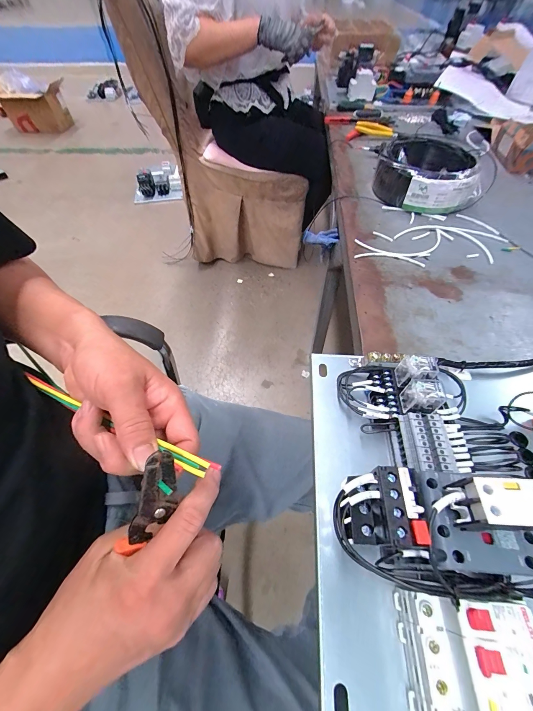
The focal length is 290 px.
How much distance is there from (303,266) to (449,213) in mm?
936

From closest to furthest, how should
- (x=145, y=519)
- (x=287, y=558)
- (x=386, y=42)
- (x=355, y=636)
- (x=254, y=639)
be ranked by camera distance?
(x=145, y=519) < (x=355, y=636) < (x=254, y=639) < (x=287, y=558) < (x=386, y=42)

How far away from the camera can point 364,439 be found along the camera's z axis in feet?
1.02

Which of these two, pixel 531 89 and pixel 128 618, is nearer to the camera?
pixel 128 618

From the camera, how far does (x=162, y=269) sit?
1.42 m

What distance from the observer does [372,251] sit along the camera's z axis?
50.2cm

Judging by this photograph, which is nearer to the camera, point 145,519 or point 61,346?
point 145,519

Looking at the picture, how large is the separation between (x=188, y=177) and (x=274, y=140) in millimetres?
376

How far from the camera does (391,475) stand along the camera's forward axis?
7.48 inches

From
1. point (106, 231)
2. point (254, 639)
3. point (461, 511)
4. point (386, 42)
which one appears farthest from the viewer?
point (106, 231)

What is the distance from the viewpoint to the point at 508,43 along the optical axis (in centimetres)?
112.3

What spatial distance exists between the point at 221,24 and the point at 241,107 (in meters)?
0.19

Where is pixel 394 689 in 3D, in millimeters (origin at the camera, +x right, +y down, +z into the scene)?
(94, 245, 210)

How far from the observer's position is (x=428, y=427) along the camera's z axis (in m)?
0.27

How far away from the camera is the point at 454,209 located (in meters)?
0.57

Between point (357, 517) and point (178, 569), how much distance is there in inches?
5.24

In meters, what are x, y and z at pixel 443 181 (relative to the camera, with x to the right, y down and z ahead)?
(0.326, -0.319, 0.527)

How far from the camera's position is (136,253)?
154.8 centimetres

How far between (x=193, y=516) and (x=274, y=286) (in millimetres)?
1252

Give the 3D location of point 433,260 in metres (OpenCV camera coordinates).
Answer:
(0.289, -0.165, 0.497)

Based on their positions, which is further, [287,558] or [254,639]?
[287,558]

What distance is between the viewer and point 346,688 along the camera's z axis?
208 mm

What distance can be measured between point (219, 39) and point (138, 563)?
3.777 feet
